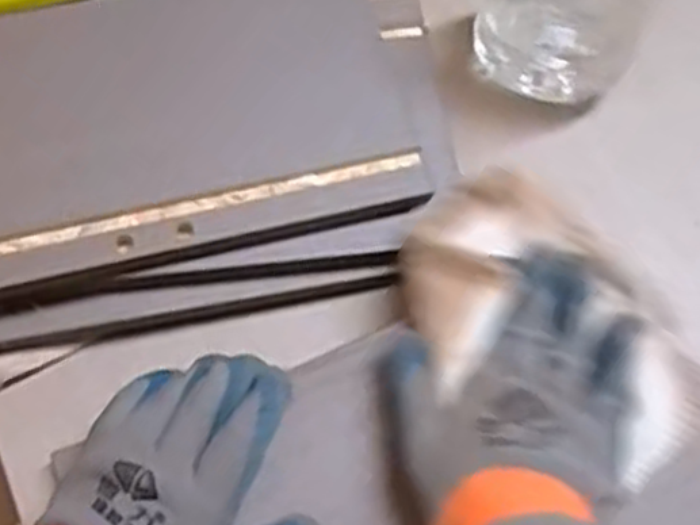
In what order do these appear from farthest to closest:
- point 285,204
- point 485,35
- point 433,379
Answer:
1. point 485,35
2. point 285,204
3. point 433,379

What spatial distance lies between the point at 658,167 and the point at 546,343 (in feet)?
0.582

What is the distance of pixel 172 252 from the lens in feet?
1.656

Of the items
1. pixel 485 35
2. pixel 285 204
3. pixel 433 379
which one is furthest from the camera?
pixel 485 35

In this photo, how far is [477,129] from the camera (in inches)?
23.23

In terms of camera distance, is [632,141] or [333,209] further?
[632,141]

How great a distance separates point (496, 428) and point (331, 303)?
14.3cm

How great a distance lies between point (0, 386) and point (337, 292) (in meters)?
0.194

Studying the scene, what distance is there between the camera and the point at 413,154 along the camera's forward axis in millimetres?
536

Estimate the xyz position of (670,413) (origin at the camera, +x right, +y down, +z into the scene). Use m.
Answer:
(0.154, 0.073, 0.500)

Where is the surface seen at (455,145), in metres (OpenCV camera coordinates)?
(0.060, -0.068, 0.568)

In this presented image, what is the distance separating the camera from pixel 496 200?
0.535 meters

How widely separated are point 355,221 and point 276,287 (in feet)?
0.188

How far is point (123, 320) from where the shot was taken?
0.524 meters

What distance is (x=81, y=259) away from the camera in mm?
491

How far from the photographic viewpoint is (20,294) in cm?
48.9

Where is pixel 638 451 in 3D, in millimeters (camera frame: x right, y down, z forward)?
(137, 90, 492)

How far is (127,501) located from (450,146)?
0.263 metres

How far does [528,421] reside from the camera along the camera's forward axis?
457mm

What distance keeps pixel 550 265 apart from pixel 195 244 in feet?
0.604

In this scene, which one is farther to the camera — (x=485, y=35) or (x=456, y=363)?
(x=485, y=35)

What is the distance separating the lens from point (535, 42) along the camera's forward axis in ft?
1.976

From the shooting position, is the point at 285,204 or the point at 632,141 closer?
the point at 285,204
